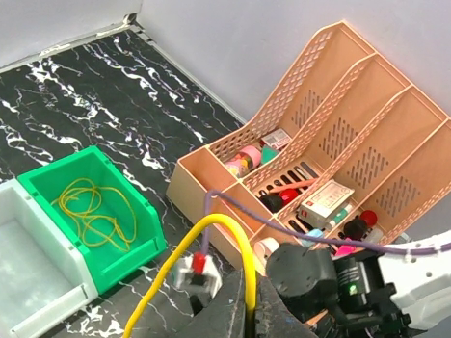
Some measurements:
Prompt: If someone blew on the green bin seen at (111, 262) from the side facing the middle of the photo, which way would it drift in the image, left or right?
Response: left

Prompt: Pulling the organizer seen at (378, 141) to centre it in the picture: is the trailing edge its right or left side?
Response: right

